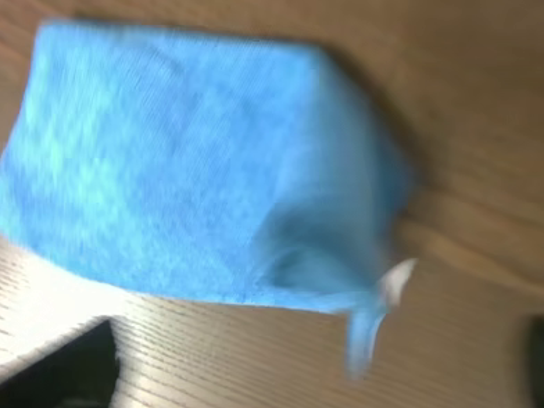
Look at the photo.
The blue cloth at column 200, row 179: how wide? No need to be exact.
10 in
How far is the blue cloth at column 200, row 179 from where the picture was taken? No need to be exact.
12 in
